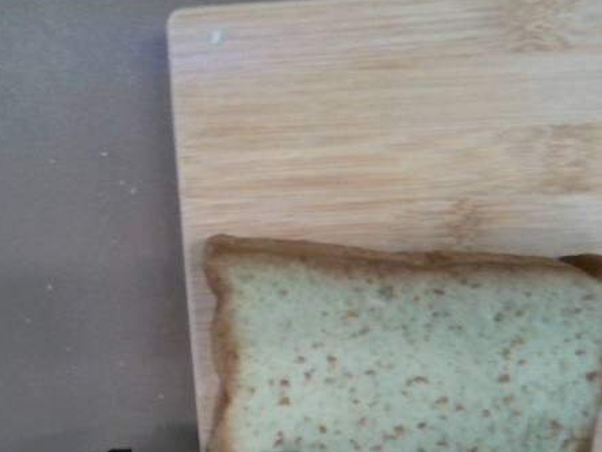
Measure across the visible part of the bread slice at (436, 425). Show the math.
Real size ≈ 10.6 cm
Edge pixels: (214, 424), (594, 426)
Size in the image = sqrt((594 - 214)^2 + (426 - 424)^2) = 380 px
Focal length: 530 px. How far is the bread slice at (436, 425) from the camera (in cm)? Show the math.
Depth = focal length * real size / size in the image = 530 * 10.6 / 380 = 14.8 cm
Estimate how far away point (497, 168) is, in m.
0.147
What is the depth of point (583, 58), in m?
0.140
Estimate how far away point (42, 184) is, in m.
0.164
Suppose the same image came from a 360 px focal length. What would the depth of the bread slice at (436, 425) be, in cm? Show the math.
Depth = focal length * real size / size in the image = 360 * 10.6 / 380 = 10.0 cm
